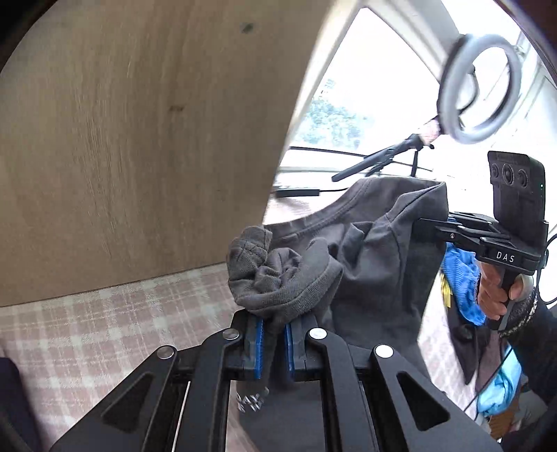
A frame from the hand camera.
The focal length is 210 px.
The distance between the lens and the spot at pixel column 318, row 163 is 358 millimetres.
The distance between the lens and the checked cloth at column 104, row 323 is 129 millimetres.
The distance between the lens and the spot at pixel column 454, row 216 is 151 millimetres.
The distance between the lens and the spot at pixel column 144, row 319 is 148 millimetres.
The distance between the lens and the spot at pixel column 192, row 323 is 163 millimetres.
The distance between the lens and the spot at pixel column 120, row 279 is 151 millimetres.
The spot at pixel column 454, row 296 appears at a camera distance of 293 millimetres.
